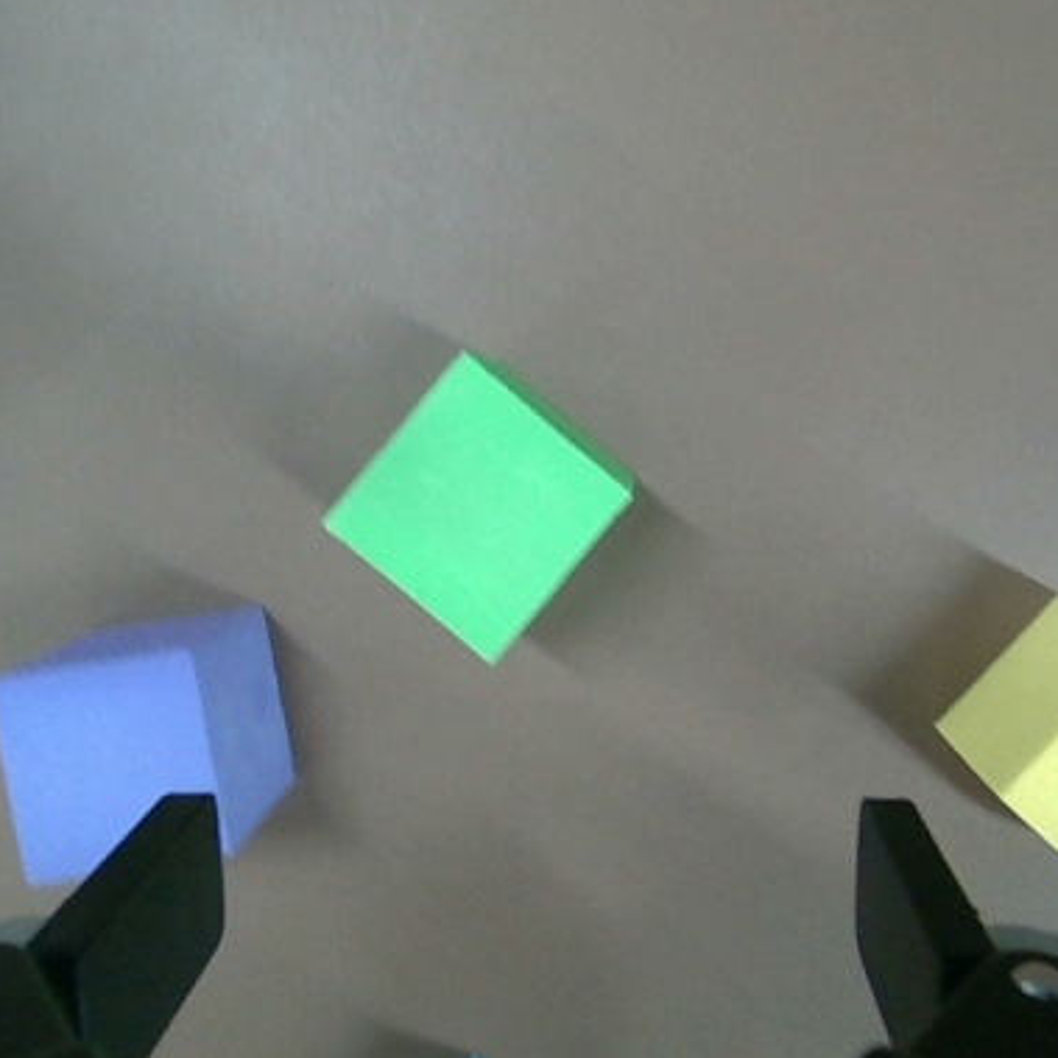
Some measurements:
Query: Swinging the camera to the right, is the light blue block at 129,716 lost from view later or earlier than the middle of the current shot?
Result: earlier
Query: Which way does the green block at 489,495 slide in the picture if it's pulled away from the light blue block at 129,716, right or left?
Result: right
